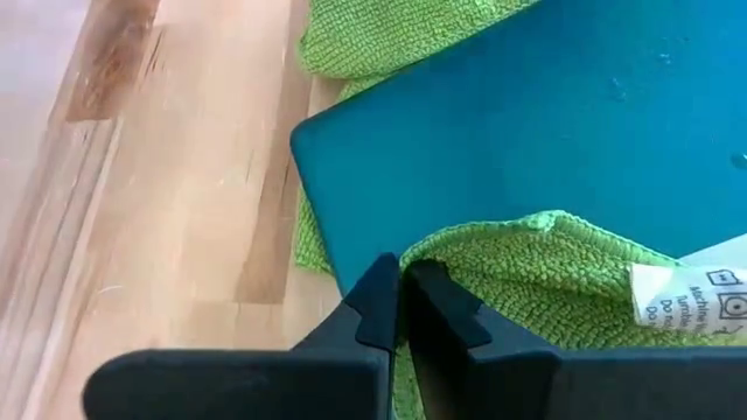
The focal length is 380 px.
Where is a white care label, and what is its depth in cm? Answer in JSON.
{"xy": [700, 291], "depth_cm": 8.4}
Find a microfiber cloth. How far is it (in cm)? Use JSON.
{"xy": [526, 263], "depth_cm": 9.7}
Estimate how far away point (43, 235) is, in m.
0.159
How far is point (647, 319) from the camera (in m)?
0.085
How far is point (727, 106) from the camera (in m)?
0.110
